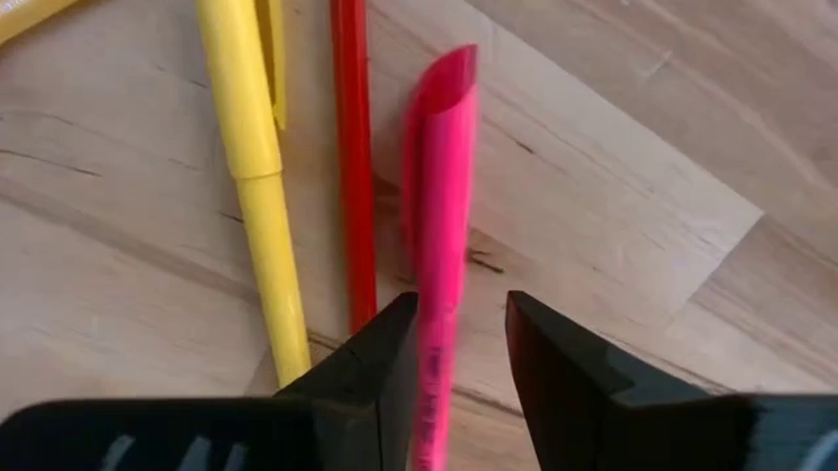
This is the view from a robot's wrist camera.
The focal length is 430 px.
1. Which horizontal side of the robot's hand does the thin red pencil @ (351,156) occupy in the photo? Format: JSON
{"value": "left"}
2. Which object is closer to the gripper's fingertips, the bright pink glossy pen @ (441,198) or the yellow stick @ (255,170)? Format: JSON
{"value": "bright pink glossy pen"}
